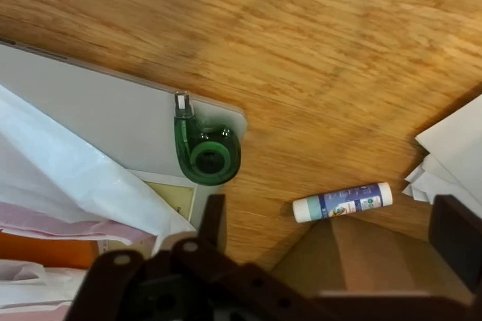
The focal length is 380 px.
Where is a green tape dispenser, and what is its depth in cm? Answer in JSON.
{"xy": [210, 155], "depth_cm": 29.6}
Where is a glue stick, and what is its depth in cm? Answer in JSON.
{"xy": [342, 203], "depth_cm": 36.6}
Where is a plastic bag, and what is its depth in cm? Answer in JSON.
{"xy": [27, 137], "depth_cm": 28.5}
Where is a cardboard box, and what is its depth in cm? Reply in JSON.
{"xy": [364, 262], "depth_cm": 36.1}
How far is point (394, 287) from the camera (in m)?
0.356
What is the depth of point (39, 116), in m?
0.289
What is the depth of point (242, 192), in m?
0.377
